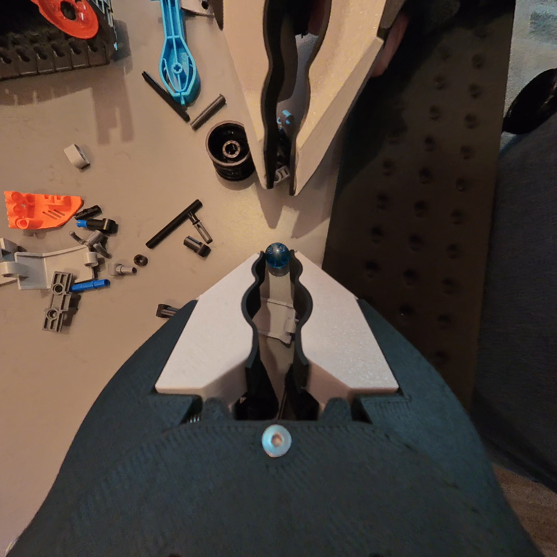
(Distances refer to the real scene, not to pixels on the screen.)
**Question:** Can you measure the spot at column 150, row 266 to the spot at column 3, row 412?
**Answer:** It's about 13.0 centimetres.

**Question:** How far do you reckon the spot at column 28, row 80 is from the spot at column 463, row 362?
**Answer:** Approximately 35.0 centimetres.

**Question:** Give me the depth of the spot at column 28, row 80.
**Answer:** The depth is 17.0 centimetres.

